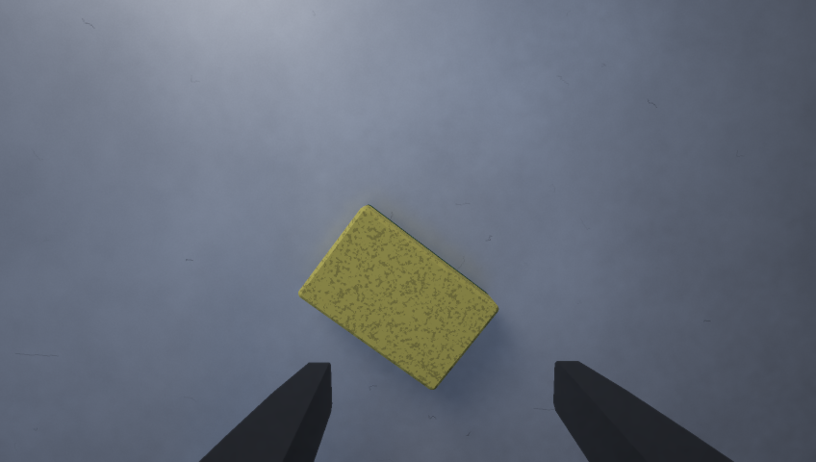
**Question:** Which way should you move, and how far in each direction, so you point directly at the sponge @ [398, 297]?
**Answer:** Left by 16 millimetres; up by 1 millimetre

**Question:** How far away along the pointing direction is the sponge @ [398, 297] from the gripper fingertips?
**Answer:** 90 millimetres

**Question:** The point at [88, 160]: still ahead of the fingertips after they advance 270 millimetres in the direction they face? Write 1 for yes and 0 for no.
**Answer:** 0

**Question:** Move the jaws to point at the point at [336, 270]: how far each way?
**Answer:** Left by 50 millimetres; up by 16 millimetres

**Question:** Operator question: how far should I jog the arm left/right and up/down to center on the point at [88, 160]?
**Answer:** Left by 201 millimetres; up by 78 millimetres

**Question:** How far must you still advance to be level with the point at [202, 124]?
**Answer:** 114 millimetres

